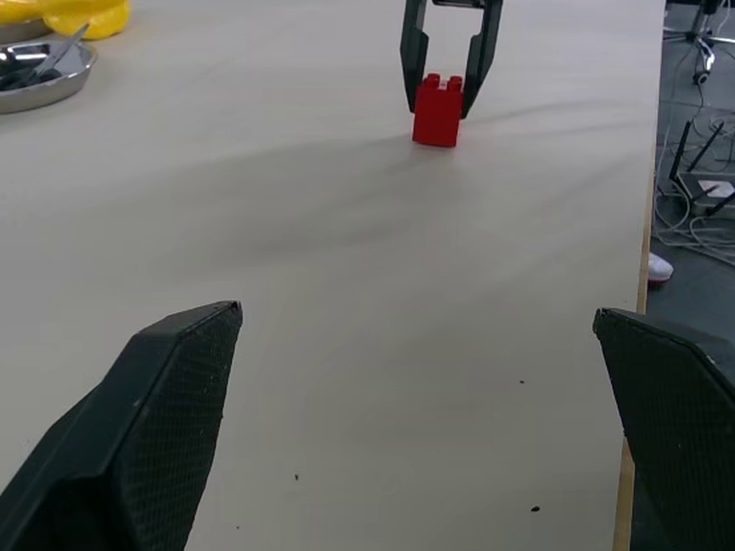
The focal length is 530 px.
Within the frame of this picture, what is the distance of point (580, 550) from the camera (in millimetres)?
158

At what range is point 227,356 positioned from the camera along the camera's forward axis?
0.095 metres

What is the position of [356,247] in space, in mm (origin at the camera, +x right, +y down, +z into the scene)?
(-6, -15, 289)

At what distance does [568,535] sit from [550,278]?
132 millimetres

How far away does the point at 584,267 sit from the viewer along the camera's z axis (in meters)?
0.267

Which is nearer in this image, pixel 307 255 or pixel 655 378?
pixel 655 378

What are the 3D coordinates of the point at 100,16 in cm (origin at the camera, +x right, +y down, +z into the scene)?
(-29.8, -28.9, 59.7)

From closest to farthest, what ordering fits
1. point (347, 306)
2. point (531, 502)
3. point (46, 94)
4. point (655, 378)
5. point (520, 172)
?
1. point (655, 378)
2. point (531, 502)
3. point (347, 306)
4. point (520, 172)
5. point (46, 94)

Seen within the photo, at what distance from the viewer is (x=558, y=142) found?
37.7 centimetres

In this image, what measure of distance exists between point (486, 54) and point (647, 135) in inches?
5.36

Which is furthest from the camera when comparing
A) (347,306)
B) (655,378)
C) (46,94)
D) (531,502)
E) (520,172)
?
(46,94)

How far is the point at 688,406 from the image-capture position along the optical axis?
0.233 feet

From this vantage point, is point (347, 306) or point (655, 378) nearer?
point (655, 378)

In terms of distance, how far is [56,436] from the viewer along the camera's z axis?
0.061 metres

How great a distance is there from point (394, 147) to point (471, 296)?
16.8 centimetres

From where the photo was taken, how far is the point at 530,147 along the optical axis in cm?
37.1

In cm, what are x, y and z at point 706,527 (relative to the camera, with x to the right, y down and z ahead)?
(4.5, 3.3, 6.7)

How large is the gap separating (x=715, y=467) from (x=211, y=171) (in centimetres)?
35.5

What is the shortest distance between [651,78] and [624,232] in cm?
26.2

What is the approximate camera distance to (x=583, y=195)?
12.64 inches

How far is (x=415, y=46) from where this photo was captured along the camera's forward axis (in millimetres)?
363

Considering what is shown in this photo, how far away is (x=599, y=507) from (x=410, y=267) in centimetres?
14.3

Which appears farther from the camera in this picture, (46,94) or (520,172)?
(46,94)
